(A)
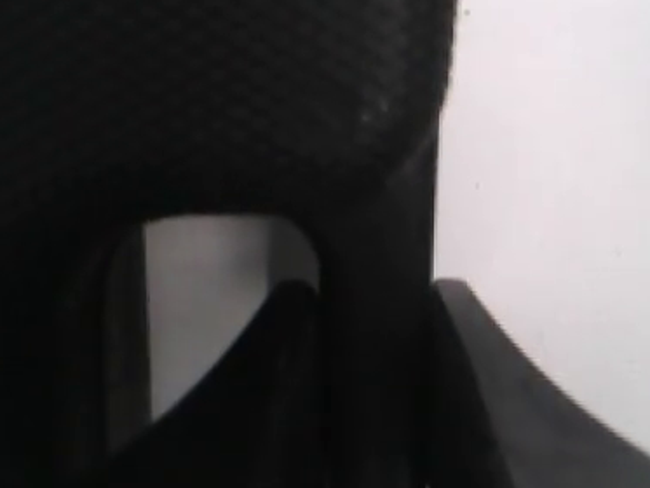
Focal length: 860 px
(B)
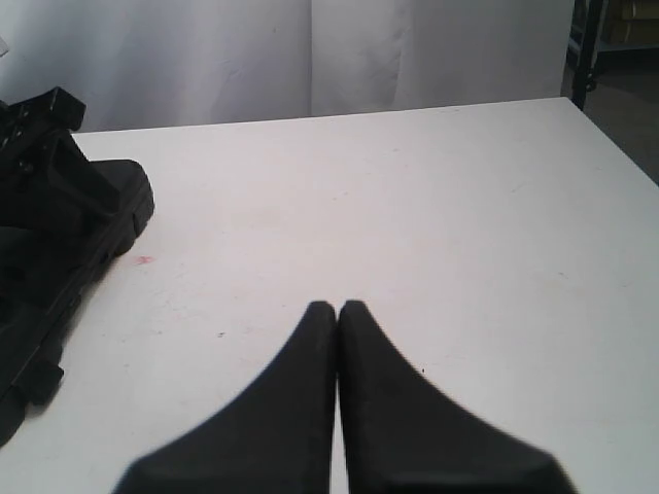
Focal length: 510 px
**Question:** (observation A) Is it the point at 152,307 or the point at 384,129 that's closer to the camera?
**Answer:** Should be the point at 384,129.

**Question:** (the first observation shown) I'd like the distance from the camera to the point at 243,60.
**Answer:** Roughly 3.1 in from the viewpoint.

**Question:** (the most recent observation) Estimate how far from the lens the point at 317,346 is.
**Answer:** About 3.6 in from the camera.

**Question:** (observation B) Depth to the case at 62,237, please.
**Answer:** Close to 16.1 in.

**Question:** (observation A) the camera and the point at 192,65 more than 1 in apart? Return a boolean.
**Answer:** true

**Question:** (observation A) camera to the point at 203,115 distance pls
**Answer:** About 3.1 in.

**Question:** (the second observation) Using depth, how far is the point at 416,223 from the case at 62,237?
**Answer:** approx 11.7 in

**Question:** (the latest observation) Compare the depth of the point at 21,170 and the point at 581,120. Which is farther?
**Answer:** Farther: the point at 581,120

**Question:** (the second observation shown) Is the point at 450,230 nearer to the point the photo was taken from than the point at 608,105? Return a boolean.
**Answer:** true

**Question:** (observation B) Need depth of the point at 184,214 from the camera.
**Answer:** About 19.8 in.

